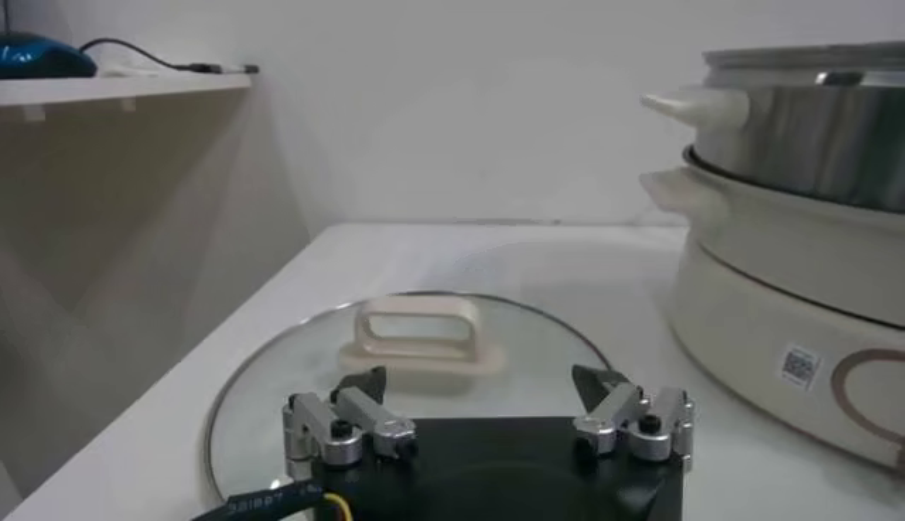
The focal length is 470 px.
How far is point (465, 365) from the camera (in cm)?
31.2
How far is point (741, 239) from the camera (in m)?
0.29
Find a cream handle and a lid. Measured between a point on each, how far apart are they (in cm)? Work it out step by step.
Cream handle: at (400, 306), depth: about 31.0 cm
Lid: at (478, 356), depth: about 31.5 cm
Offset across the image: about 6.2 cm
Depth offset = 31.5 - 31.0 = 0.5 cm
Distance = sqrt(offset across the image^2 + depth offset^2) = sqrt(6.2^2 + 0.5^2) = 6.2 cm
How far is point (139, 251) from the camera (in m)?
0.76
